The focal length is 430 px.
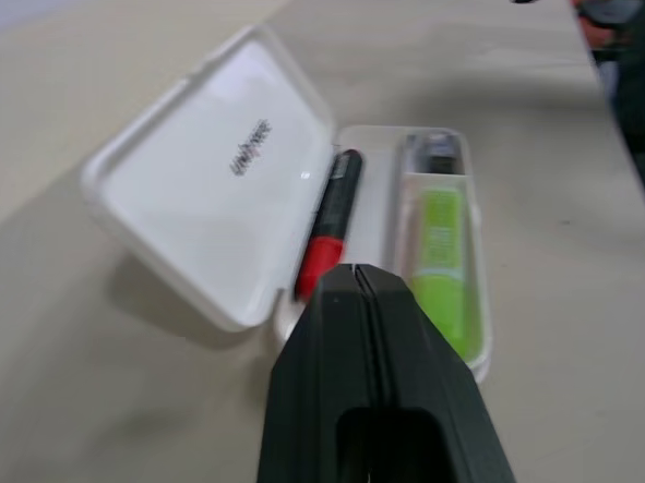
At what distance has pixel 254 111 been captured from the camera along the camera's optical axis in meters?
0.236

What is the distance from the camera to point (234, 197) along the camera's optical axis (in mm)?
197

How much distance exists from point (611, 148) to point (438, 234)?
187 millimetres

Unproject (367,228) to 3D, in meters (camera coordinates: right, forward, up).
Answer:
(0.025, 0.243, 0.007)

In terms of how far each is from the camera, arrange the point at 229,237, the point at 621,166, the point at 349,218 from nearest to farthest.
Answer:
the point at 229,237 < the point at 349,218 < the point at 621,166

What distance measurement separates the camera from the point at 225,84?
0.728 feet

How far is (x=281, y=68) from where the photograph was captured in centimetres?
27.8

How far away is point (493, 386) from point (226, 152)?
15.5cm

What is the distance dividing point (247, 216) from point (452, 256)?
9.7cm

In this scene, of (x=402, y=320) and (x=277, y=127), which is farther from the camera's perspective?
(x=277, y=127)

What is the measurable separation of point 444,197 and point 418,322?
7.12 inches

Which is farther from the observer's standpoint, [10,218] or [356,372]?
[10,218]

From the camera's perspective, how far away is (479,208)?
0.259 meters

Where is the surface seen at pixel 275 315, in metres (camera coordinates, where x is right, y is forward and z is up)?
(-0.020, 0.187, -0.032)

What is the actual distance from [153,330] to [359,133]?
7.73 inches

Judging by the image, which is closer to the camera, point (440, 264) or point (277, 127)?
point (440, 264)

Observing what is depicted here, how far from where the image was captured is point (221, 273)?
0.172 m

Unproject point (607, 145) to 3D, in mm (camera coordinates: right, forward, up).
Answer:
(206, 309, 70)

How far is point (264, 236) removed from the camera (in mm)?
205

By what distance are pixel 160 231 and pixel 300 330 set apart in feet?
0.334

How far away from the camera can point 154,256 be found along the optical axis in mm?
148

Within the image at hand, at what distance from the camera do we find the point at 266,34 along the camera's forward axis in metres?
0.270

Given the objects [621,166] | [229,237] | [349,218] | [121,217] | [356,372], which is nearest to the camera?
[356,372]
